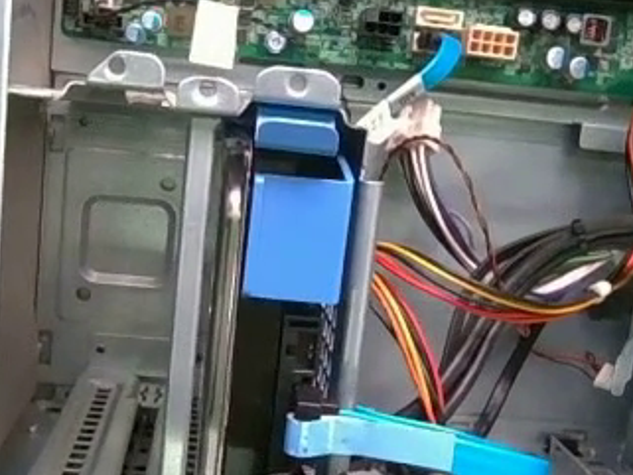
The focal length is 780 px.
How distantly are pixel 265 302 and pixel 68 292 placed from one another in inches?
6.64

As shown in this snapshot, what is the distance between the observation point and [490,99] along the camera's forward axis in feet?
1.040

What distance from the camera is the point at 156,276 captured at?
31.6cm

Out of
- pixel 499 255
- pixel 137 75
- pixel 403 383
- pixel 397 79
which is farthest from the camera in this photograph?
pixel 403 383

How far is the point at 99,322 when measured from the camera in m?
0.315

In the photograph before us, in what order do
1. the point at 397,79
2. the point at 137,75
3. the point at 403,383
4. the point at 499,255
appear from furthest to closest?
1. the point at 403,383
2. the point at 397,79
3. the point at 499,255
4. the point at 137,75

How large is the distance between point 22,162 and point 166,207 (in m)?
0.064

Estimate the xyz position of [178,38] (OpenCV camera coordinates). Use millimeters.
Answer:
(-52, -74, 288)

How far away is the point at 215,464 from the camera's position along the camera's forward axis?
0.175 meters

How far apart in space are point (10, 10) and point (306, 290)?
80 millimetres

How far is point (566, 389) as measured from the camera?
0.348 metres

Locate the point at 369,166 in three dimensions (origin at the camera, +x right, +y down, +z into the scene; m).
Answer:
(0.012, -0.016, 0.180)

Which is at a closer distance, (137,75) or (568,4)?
(137,75)

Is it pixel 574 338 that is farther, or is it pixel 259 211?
pixel 574 338

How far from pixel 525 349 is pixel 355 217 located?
0.188 metres

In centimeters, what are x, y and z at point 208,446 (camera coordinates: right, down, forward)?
(-2.5, 4.7, 17.4)

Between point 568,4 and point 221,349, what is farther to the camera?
point 568,4

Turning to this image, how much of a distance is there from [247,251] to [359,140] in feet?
0.112

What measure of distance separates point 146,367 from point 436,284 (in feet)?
0.428

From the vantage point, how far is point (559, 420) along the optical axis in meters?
0.350

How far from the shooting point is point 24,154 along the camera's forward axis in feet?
0.872

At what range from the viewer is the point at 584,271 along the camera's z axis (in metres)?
0.292

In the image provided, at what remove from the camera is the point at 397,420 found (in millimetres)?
170
